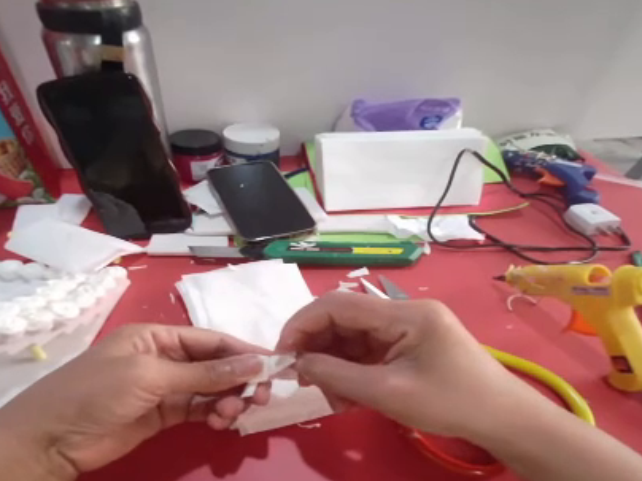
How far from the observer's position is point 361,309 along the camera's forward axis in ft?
0.735

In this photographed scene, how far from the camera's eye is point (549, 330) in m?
0.372

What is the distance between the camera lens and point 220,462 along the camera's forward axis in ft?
0.822

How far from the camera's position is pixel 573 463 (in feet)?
0.643

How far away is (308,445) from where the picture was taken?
0.267 metres

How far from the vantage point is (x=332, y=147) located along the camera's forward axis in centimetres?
47.9

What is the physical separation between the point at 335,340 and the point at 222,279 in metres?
0.153

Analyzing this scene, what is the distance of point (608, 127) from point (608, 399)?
0.526 metres

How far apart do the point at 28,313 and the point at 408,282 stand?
0.282 m

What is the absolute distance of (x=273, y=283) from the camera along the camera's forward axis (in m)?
0.375

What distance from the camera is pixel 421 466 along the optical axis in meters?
0.258

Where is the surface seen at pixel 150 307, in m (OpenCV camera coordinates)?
(-0.134, 0.070, 0.368)

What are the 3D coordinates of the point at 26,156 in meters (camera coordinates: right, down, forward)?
(-0.268, -0.097, 0.450)

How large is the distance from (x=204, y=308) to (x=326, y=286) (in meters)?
0.105

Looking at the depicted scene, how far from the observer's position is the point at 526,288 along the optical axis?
373mm

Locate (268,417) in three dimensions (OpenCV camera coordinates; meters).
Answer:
(-0.032, 0.141, 0.274)
